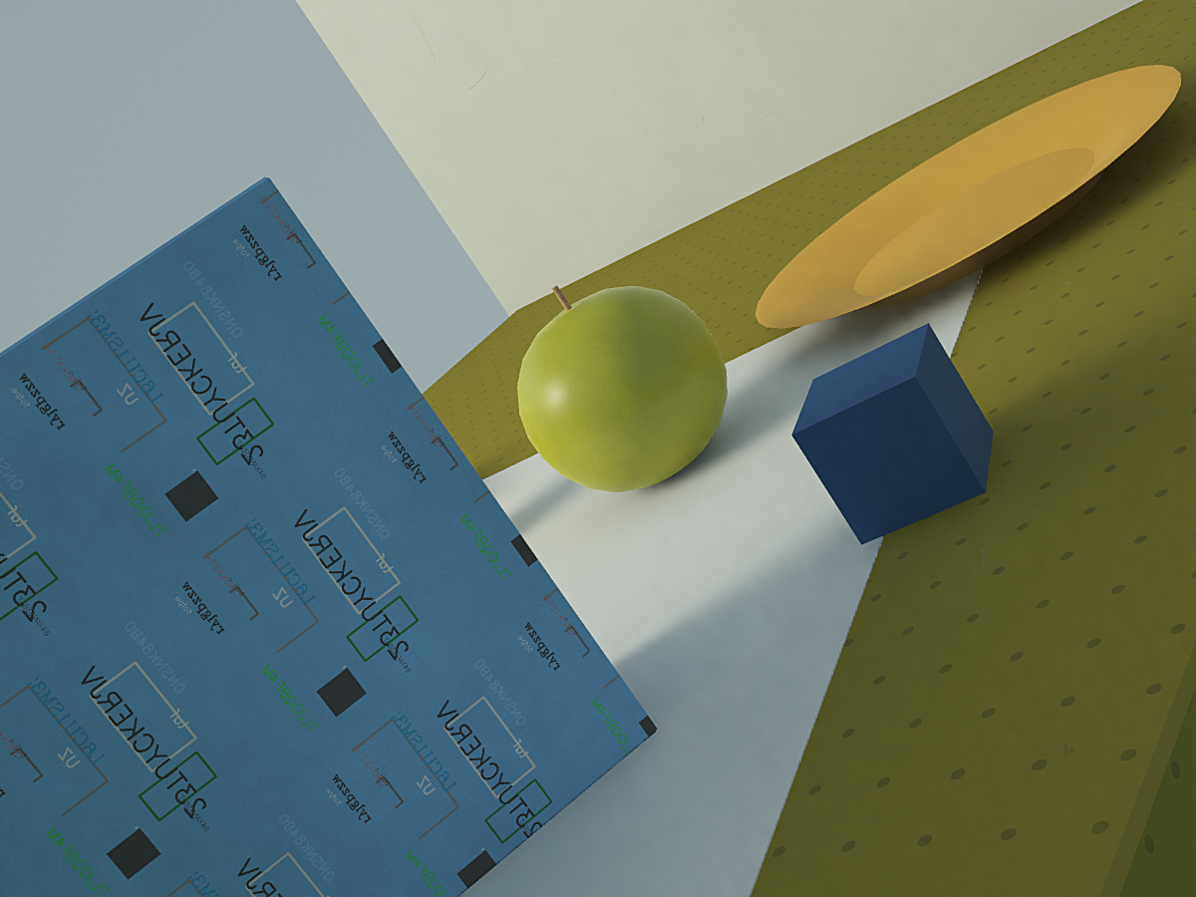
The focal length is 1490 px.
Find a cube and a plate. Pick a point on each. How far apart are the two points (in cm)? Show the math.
Cube: pixel (895, 436), depth ~ 40.3 cm
Plate: pixel (970, 200), depth ~ 66.3 cm
Offset across the image ~ 13.7 cm
Depth offset = 66.3 - 40.3 = 26.0 cm
Straight-line distance = sqrt(offset across the image**2 + depth offset**2) = sqrt(13.7**2 + 26.0**2) = 29.4 cm
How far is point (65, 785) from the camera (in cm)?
34.5
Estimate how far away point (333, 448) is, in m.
0.36
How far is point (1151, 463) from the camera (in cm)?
36.4
